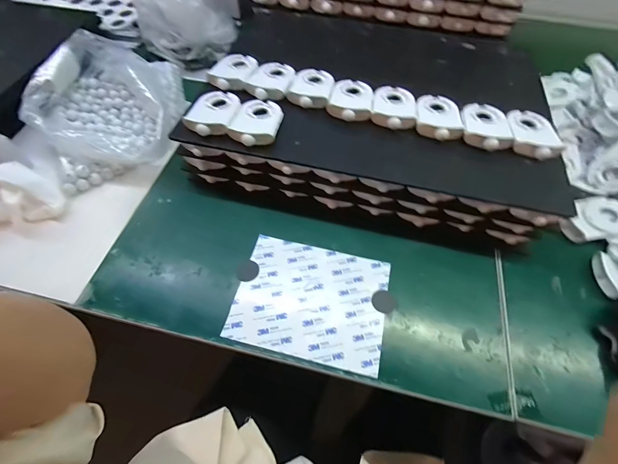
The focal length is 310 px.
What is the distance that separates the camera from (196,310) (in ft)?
1.155

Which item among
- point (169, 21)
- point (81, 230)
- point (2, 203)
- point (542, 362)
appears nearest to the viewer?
point (542, 362)

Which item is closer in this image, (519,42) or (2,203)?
(2,203)

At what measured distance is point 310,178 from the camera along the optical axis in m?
0.400

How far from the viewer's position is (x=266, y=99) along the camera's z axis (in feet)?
1.407

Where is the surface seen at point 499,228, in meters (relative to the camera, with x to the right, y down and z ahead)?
(0.246, -0.005, 0.397)

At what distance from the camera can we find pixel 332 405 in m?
0.559

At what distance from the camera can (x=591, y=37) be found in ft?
4.298

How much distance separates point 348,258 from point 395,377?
145mm

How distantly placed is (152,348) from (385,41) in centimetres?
62.4

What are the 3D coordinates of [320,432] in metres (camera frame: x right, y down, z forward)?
(0.020, 0.357, 0.547)

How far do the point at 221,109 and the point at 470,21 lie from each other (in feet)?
1.580

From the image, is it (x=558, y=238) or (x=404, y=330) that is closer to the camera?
(x=404, y=330)

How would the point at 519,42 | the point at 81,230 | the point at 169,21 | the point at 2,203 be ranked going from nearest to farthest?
the point at 2,203, the point at 81,230, the point at 169,21, the point at 519,42

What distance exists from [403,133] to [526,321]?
273 mm

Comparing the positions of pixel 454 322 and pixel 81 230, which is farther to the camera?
pixel 81 230

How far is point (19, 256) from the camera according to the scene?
40.3 centimetres

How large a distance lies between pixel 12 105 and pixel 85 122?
0.295ft

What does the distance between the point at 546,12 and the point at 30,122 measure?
193.2 centimetres

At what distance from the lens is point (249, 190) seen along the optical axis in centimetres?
44.2

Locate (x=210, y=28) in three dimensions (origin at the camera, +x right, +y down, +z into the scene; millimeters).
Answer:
(-207, -429, 648)

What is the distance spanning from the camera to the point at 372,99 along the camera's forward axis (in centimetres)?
42.7

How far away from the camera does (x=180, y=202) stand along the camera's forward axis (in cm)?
44.5
